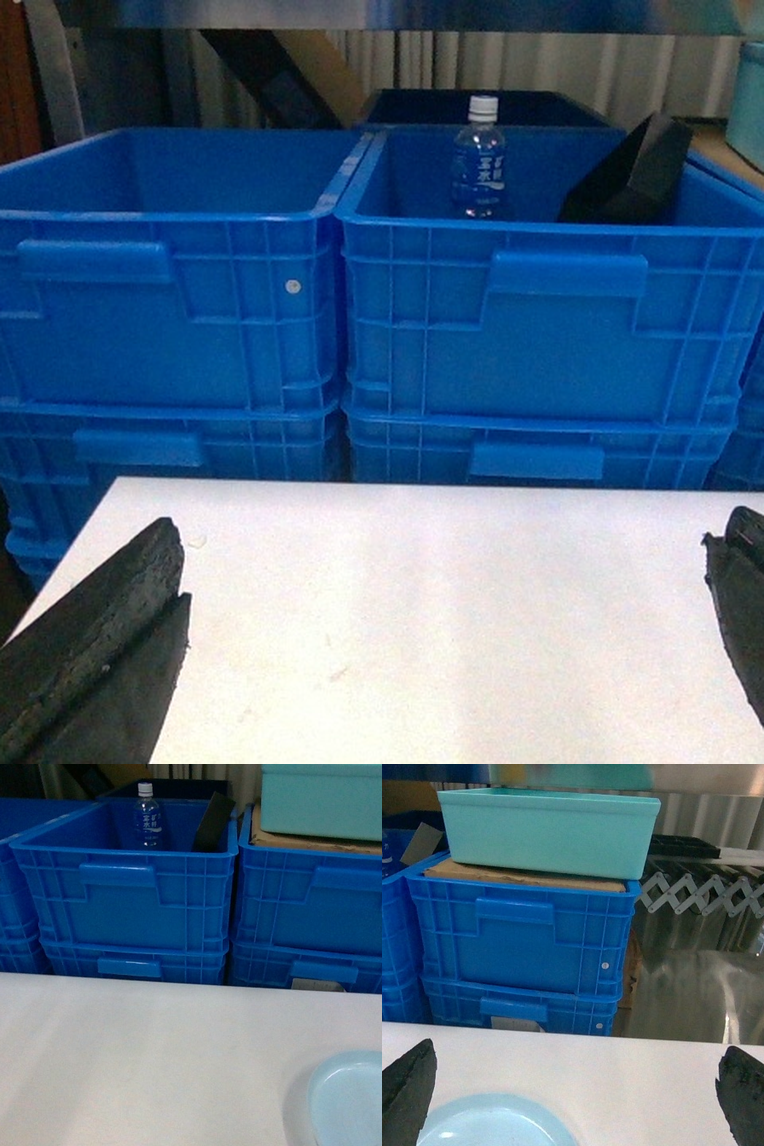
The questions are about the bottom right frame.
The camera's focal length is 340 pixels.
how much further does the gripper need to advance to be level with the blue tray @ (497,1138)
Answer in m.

~0.145 m

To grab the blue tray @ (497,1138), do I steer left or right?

left

